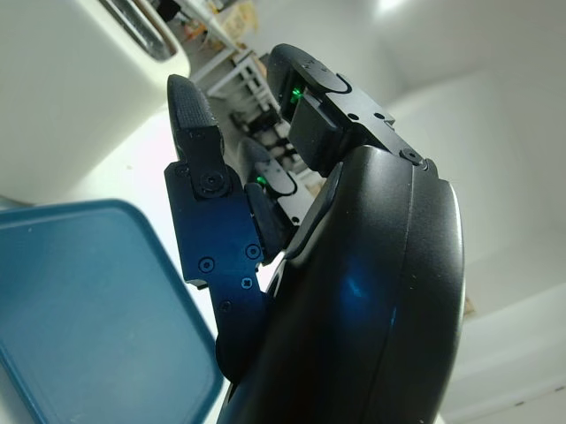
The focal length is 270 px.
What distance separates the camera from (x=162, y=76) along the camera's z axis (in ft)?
0.578

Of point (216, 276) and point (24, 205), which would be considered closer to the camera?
point (216, 276)

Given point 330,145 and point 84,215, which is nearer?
point 330,145

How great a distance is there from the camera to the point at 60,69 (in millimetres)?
156

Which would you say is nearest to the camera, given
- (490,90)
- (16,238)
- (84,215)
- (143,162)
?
(16,238)

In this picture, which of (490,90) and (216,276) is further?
(490,90)

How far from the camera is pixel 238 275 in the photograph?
7.2cm

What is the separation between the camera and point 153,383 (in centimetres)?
22.5

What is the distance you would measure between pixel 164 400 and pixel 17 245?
17.1cm

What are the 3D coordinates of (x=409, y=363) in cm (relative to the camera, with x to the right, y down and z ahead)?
(2.6, 3.0, 5.1)

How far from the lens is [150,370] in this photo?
0.229 m

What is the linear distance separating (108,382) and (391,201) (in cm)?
24.2

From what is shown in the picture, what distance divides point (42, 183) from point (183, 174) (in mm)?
198

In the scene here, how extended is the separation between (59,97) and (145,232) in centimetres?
16.4

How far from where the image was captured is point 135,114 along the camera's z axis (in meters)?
0.189

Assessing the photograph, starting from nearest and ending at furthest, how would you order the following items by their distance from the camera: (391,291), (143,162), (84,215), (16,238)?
1. (391,291)
2. (16,238)
3. (84,215)
4. (143,162)

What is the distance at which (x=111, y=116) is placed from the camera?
182mm

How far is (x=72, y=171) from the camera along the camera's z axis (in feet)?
0.685

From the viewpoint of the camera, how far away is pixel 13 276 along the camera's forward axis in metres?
0.179

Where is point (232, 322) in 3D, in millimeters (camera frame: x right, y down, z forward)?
(-11, 30, 68)

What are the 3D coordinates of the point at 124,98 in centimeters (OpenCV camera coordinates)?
(-9.8, -7.1, 17.3)

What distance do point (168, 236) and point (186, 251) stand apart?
275 mm

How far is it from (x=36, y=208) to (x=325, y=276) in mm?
254
